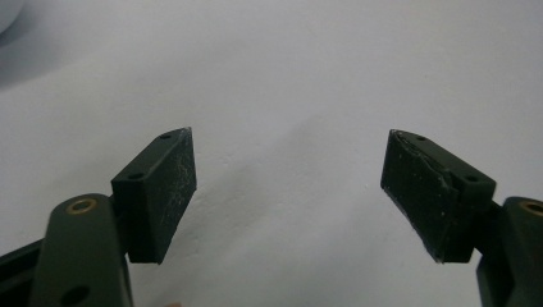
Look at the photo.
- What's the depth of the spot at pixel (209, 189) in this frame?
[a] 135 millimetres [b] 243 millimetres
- a
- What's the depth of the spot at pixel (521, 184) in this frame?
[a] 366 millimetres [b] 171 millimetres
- b
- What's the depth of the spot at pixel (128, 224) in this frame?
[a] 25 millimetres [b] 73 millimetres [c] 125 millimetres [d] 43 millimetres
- b
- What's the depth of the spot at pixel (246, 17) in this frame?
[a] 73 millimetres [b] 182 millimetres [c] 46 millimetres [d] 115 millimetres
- b
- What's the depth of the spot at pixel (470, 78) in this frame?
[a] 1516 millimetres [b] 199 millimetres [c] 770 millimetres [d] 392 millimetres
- b
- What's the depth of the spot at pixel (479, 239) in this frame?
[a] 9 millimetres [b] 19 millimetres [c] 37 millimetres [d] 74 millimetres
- d
